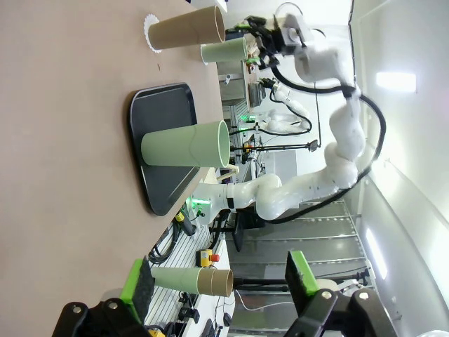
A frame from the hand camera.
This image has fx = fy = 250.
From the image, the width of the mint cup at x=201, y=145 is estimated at 7 cm.
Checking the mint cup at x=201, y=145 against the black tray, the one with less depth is the mint cup.
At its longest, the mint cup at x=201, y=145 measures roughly 17 cm.
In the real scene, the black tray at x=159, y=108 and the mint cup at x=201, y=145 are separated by 20 cm, point to point.
